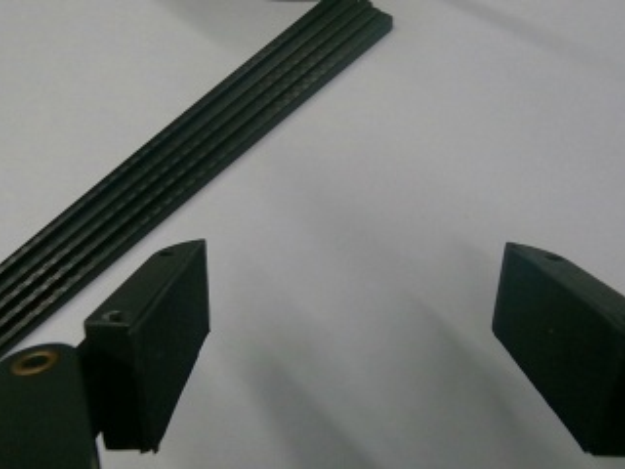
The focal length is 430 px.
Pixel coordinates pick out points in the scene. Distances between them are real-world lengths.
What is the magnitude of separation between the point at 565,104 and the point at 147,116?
15.8 centimetres

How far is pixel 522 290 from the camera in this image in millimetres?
86

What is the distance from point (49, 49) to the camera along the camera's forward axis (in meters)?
0.199

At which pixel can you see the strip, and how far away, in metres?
(192,165), 0.152 metres

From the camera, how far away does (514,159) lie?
0.143 meters

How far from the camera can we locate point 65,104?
0.589ft

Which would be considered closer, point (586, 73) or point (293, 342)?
point (293, 342)

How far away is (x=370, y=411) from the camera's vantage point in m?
0.113

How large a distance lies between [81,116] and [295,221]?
0.107 meters

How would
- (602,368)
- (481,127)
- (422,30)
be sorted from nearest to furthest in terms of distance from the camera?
(602,368) < (481,127) < (422,30)

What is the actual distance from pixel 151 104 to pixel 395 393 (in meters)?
0.144

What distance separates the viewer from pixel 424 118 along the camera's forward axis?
6.10 inches

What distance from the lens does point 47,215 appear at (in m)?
0.153

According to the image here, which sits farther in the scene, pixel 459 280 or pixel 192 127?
pixel 192 127

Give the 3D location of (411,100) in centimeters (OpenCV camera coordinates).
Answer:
(3.7, -5.0, 15.9)

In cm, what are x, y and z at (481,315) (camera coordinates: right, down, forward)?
(4.8, 2.3, 12.1)

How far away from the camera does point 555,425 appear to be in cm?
10.6

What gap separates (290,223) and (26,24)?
18.3 centimetres
